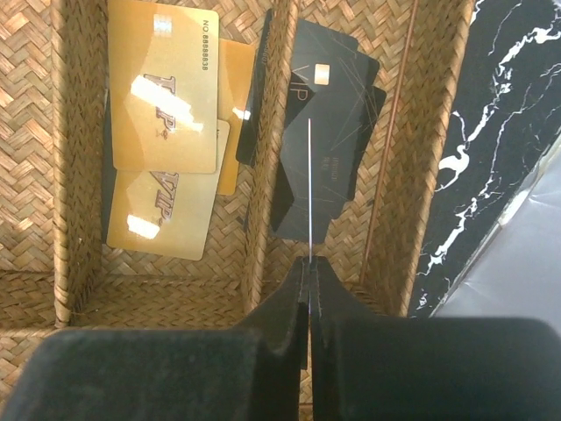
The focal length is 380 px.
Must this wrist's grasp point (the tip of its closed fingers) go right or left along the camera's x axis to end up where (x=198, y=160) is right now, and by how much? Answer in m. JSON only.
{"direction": "left", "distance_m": 0.058}

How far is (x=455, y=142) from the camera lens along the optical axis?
25.0 centimetres

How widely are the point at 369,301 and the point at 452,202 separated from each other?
95mm

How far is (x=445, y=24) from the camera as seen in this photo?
7.23 inches

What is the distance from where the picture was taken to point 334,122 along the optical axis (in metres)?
0.227

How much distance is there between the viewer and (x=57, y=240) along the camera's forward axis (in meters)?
0.164

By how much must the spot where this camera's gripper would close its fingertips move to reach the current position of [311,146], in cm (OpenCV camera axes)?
(0.7, -5.9, 8.0)

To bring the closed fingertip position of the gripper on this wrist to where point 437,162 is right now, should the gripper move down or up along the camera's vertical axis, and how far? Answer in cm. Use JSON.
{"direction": "up", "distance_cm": 4.5}

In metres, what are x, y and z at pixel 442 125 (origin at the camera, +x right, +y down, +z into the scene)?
(0.079, -0.041, 0.179)

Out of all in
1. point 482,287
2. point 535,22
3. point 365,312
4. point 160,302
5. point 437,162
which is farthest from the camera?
point 482,287

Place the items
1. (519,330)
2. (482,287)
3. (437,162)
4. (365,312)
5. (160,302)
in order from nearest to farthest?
(519,330)
(365,312)
(437,162)
(160,302)
(482,287)

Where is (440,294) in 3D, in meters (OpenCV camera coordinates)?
(0.124, 0.065, 0.282)

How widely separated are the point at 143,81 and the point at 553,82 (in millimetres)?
269

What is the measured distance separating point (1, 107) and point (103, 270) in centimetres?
9.8

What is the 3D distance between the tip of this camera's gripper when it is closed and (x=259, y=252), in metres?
0.038

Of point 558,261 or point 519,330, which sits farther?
point 558,261

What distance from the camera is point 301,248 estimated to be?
9.90 inches

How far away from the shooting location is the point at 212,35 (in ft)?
0.675

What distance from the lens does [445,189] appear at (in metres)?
0.258

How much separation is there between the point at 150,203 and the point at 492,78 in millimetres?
232

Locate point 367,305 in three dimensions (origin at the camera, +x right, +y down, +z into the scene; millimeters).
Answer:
(55, 60, 235)

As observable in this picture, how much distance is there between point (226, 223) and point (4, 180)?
11.7 centimetres

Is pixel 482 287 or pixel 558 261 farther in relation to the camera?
pixel 482 287

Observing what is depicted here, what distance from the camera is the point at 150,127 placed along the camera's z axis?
0.694ft

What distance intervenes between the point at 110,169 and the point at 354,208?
0.146 meters

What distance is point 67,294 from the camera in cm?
17.5

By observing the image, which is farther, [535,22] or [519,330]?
[535,22]
